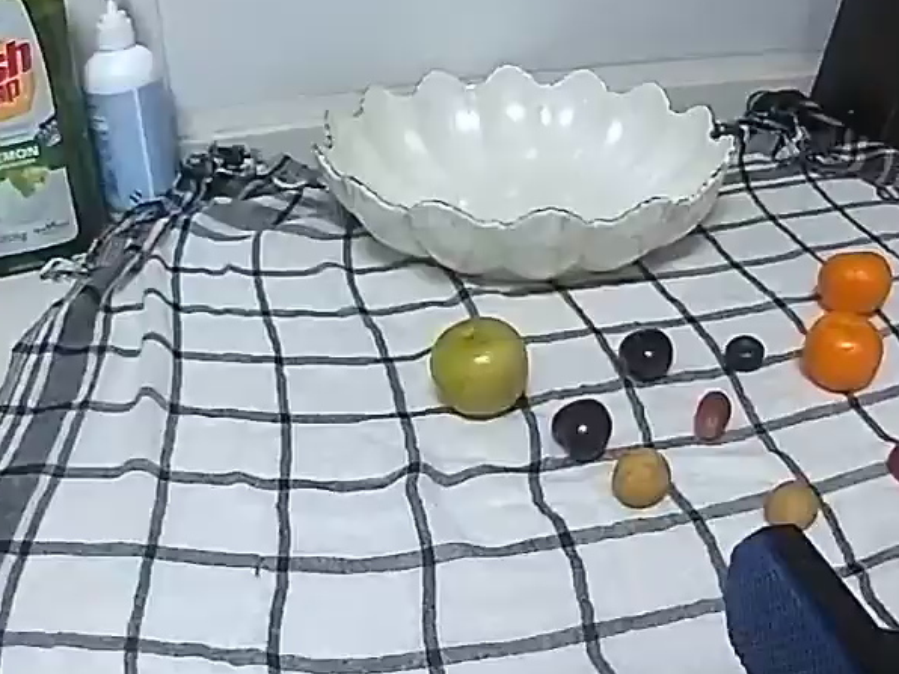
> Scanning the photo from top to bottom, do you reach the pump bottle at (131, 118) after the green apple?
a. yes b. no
b.
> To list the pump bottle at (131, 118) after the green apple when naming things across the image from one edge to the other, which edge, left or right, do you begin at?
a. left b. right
b.
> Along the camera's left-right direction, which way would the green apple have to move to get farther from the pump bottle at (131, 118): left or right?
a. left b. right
b.
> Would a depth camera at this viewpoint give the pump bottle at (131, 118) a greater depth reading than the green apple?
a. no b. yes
b.
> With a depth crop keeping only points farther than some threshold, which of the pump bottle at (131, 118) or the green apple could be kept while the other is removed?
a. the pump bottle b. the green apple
a.
